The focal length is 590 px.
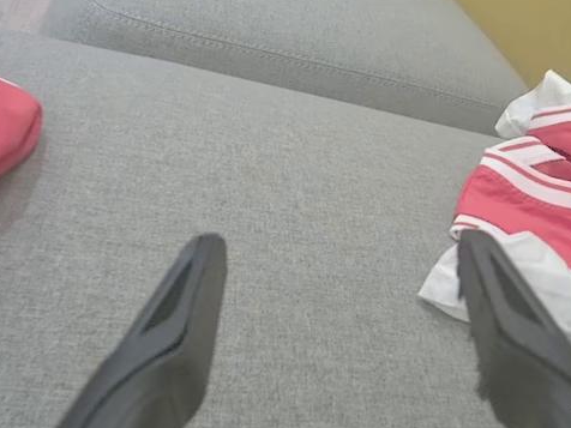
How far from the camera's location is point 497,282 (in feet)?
0.291

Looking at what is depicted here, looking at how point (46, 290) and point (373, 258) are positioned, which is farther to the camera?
point (373, 258)

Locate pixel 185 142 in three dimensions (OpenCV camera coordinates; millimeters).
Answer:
(-52, -38, 316)

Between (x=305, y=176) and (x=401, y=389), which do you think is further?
(x=305, y=176)

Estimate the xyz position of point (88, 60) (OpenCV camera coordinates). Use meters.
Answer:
(-0.123, -0.097, 0.378)

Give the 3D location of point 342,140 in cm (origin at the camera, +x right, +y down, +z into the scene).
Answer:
(3.7, -4.6, 36.8)

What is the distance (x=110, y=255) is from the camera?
0.236 metres

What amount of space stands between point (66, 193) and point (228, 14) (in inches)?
14.48

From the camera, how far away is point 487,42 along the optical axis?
0.780 m

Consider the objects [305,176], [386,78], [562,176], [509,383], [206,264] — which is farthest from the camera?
[386,78]

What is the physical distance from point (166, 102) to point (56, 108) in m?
0.064

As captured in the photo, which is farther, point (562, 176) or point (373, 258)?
point (562, 176)

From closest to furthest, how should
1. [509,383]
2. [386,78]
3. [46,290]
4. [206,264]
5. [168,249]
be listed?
[509,383]
[206,264]
[46,290]
[168,249]
[386,78]

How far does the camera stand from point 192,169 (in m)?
0.296

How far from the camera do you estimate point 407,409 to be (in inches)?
8.43

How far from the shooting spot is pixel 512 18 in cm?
83.7

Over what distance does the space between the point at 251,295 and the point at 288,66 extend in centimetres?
38.1

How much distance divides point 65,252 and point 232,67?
0.369 metres

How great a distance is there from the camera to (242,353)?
216 millimetres

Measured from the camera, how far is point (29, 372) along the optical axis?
19.1 centimetres

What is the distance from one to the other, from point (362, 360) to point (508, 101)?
523 millimetres

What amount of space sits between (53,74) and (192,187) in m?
0.127

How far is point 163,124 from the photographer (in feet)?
1.070
